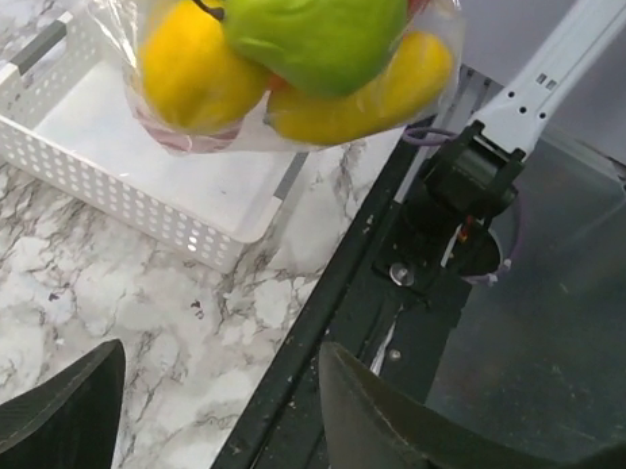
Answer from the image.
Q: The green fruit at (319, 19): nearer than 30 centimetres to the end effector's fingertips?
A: yes
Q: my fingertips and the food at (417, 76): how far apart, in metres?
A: 0.206 metres
